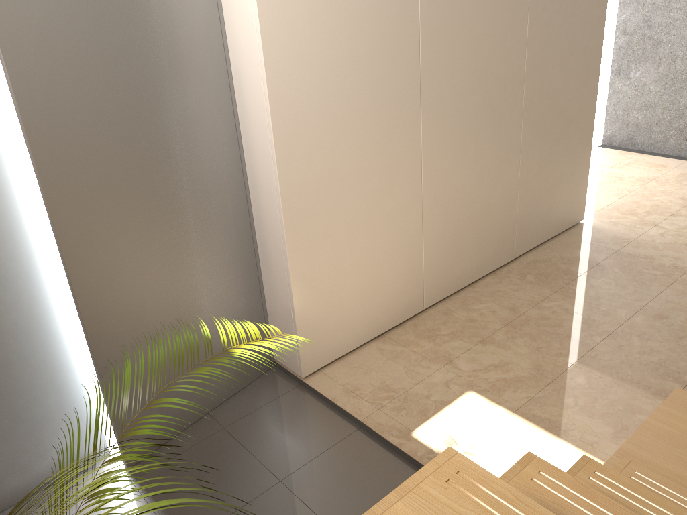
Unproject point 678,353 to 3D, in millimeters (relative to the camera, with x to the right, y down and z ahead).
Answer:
(1482, 426, 2631)

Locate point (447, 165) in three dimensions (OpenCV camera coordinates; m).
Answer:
(0.51, -0.45, 2.89)

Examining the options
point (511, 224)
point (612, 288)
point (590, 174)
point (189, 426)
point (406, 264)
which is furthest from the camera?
point (590, 174)

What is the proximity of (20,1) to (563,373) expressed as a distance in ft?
7.81

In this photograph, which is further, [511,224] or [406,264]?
[511,224]

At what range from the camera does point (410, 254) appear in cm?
290

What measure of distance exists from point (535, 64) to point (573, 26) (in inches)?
15.1

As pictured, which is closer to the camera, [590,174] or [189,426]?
[189,426]

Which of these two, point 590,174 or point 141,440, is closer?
point 141,440

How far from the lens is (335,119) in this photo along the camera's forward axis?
7.71ft

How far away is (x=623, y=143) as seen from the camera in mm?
5464

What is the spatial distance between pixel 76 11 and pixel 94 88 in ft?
0.73

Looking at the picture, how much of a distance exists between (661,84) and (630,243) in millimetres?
2172

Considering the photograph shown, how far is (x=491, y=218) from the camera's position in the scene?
3275 mm

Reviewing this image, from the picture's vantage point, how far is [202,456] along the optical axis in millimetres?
2311

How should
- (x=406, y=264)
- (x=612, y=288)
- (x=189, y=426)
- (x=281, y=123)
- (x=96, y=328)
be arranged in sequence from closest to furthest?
(x=96, y=328) → (x=281, y=123) → (x=189, y=426) → (x=406, y=264) → (x=612, y=288)

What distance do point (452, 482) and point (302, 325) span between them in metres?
1.67

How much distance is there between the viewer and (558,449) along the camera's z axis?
2169 mm

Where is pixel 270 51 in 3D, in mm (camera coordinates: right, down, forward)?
(-254, -717, 2074)

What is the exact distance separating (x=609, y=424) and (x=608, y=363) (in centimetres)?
41

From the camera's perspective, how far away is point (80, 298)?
1.96m

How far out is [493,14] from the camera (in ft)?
9.18

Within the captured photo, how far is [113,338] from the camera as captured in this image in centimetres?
210
